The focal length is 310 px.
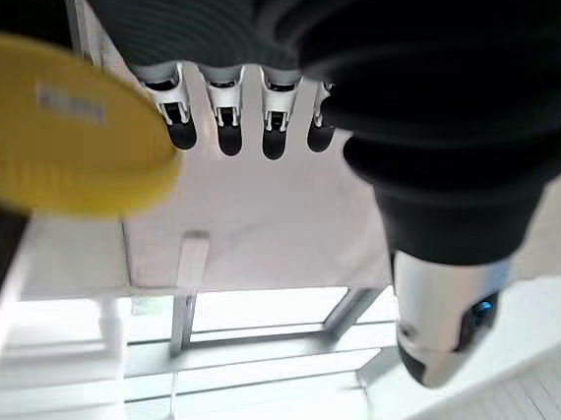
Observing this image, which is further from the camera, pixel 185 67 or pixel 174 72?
pixel 185 67

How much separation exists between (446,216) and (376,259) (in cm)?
109.5

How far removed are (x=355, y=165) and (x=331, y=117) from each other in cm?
1.2

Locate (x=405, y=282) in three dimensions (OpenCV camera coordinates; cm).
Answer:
(3.0, 1.8, 7.3)

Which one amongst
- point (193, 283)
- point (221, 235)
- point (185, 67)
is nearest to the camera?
point (185, 67)

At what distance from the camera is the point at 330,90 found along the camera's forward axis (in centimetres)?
6.1

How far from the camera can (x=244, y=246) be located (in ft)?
2.95

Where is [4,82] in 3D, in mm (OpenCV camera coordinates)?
(-219, -101, 247)

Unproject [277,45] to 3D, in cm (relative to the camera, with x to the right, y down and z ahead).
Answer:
(-0.1, -3.1, 6.0)

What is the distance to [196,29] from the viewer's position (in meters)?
0.06

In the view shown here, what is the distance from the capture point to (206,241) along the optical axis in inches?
33.17

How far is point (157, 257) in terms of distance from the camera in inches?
33.91

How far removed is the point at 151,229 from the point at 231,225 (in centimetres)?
20.3

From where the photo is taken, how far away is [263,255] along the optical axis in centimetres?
94.9

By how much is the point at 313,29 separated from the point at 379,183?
0.098 ft

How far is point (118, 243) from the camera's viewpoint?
73.1 centimetres

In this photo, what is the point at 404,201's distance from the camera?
0.198ft

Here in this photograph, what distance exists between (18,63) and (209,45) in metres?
0.31

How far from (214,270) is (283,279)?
25.8 centimetres

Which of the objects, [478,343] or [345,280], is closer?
[478,343]

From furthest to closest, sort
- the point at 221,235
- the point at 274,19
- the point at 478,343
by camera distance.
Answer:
the point at 221,235
the point at 478,343
the point at 274,19

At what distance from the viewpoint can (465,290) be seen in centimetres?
6.6

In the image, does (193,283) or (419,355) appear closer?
(419,355)
